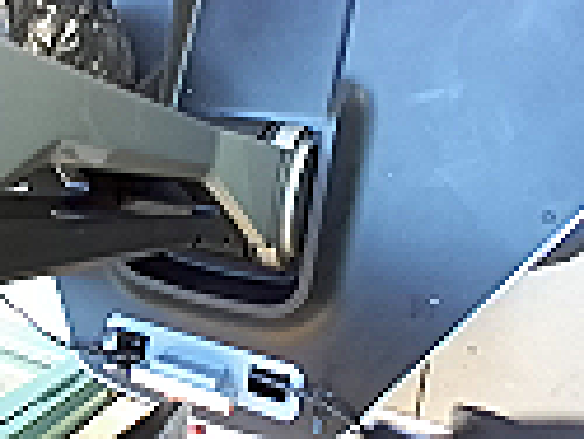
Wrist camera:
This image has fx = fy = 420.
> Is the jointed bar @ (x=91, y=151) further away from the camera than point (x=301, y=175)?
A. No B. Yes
A
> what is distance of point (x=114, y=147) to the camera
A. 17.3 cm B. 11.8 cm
A
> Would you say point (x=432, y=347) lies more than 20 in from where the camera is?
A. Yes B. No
B
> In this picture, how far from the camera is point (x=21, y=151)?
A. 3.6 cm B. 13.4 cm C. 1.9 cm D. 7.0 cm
B
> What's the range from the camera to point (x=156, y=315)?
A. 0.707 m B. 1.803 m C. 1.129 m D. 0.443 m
D
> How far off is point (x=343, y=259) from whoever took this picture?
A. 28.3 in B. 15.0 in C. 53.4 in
B
